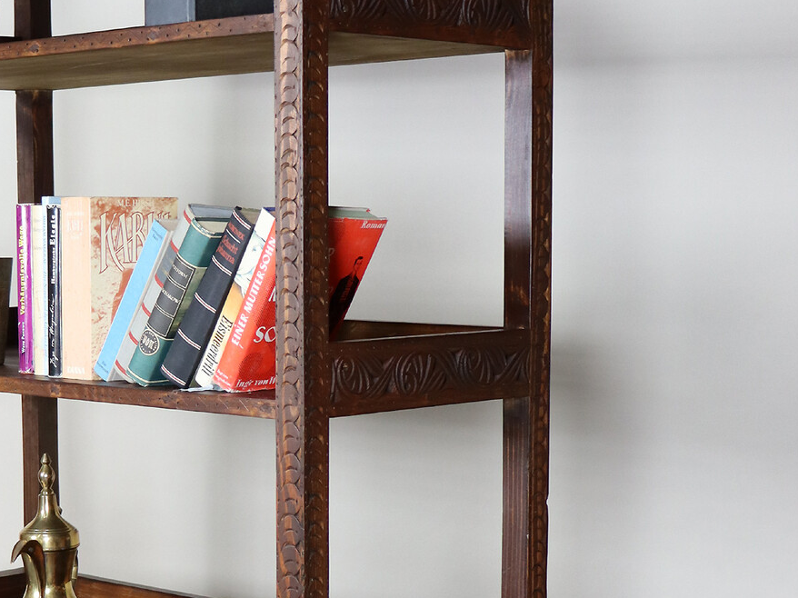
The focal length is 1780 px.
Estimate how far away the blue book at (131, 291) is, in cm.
247.9
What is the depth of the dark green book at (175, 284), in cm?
240.4
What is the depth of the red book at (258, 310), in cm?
232.2
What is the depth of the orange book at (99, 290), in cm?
260.0
